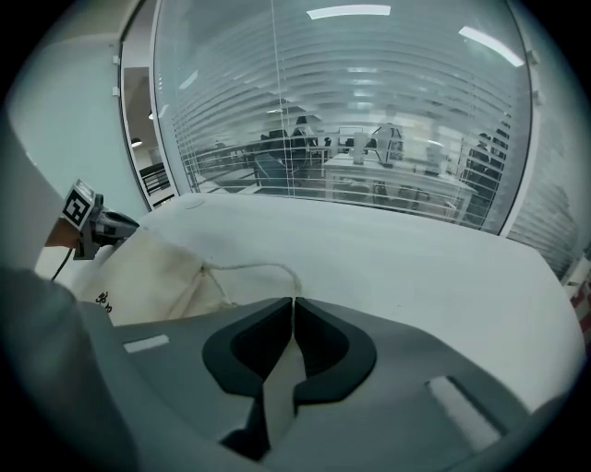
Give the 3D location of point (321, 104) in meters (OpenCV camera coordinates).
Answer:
(0.049, -0.244, 0.210)

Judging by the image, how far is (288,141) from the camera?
10.71 inches

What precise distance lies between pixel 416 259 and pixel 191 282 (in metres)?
0.285

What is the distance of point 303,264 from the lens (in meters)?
0.163

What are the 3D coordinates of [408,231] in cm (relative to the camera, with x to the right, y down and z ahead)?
(18.2, 0.0, 19.1)

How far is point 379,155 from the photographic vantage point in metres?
0.222

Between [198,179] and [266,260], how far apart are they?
0.487m

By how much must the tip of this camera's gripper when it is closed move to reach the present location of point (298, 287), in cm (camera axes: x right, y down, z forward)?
(1.0, 0.4, 3.3)

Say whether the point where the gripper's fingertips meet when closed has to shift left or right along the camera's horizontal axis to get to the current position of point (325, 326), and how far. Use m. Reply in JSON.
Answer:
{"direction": "right", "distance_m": 0.024}

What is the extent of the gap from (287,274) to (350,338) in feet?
0.341

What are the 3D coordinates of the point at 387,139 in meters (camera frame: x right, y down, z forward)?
(0.167, -0.169, 0.201)

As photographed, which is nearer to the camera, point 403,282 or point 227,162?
point 403,282

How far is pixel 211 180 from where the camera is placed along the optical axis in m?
0.419

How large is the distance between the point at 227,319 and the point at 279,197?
0.909 ft

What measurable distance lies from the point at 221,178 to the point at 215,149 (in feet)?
0.297

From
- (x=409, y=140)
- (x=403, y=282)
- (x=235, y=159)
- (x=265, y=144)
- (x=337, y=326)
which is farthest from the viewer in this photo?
(x=235, y=159)

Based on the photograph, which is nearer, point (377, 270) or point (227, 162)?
point (377, 270)

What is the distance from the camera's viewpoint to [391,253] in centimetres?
16.2

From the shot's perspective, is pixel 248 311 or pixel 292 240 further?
pixel 292 240

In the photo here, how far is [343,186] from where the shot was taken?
27.9 centimetres

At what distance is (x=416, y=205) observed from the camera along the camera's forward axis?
0.760 ft

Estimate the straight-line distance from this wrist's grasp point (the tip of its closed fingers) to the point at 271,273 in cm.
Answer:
5.5

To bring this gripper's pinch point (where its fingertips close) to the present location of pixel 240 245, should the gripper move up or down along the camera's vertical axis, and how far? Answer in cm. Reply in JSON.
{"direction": "up", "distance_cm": 3.3}

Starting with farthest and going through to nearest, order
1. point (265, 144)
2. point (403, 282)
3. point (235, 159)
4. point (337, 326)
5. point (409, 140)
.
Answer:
point (235, 159), point (265, 144), point (409, 140), point (403, 282), point (337, 326)

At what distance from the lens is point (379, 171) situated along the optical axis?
0.776ft

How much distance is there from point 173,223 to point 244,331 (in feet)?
1.189

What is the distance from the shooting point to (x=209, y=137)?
33.6 centimetres
